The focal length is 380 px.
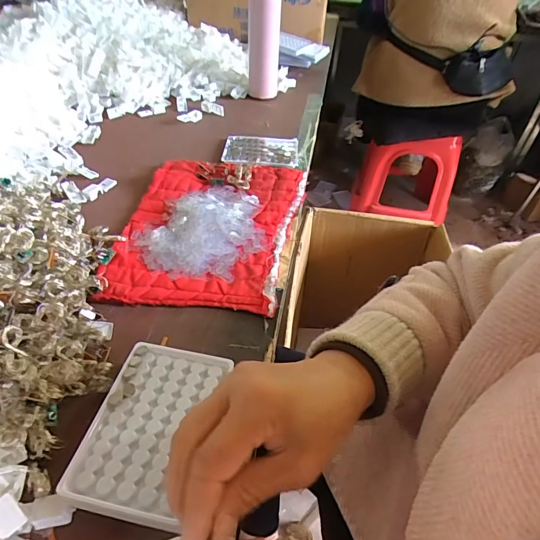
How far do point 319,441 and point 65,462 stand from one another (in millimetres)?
230

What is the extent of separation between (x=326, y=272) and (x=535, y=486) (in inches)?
33.42

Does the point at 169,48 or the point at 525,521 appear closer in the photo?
the point at 525,521

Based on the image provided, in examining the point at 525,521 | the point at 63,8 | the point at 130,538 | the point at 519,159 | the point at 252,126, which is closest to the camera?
the point at 525,521

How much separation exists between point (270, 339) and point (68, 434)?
0.660ft

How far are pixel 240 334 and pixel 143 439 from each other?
0.14 metres

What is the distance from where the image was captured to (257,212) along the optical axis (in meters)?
0.55

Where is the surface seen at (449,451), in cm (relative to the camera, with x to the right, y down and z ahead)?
(9.8, 9.9, 20.9)

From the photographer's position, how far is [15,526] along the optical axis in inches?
10.37

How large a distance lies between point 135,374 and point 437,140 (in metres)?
1.32

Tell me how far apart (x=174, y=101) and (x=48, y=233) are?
0.53 m

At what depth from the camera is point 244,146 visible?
2.253 ft

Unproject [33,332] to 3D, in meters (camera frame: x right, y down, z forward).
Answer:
(-0.203, 0.053, 0.329)

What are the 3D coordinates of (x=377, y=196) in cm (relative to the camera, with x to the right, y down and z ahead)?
(43.3, -29.6, 154.6)

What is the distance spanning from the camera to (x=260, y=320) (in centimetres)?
41.8

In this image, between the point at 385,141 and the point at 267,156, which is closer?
the point at 267,156

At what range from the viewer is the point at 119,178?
618 mm

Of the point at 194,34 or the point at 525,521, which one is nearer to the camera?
the point at 525,521

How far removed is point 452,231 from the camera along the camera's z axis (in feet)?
5.62

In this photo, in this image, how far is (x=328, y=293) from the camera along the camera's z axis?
1031 mm

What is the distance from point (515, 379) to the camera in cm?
20.0

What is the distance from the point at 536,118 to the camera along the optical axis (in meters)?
1.70

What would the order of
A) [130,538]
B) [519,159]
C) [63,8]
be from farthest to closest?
[519,159]
[63,8]
[130,538]
